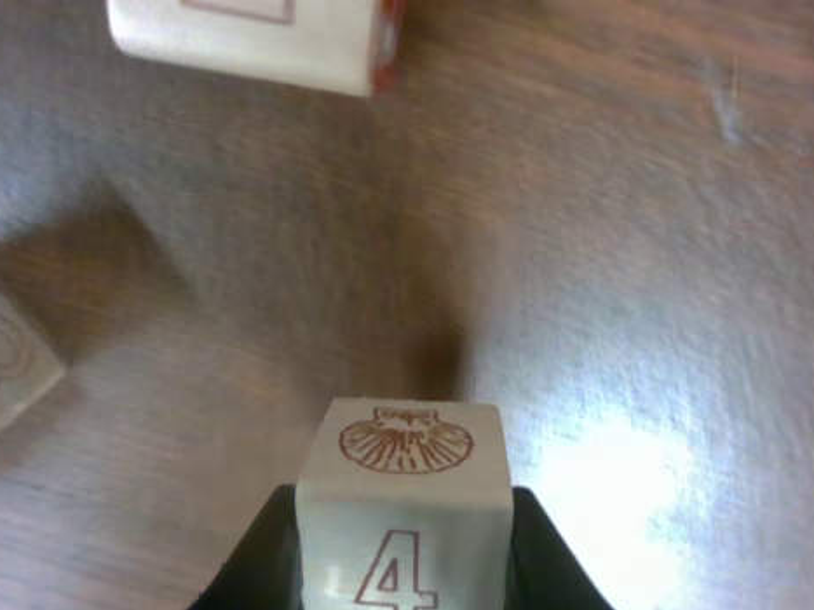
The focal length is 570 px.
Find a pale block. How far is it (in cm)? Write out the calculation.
Pixel: (405, 485)
Edges: (297, 513), (511, 513)
Size in the image = 511 - 297 = 214 px
Real size ≈ 2.8 cm
Distance = focal length · real size / size in the image = 570 · 2.8 / 214 = 7.5 cm
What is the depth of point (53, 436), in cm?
13.2
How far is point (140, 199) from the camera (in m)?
0.107
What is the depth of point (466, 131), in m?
0.098
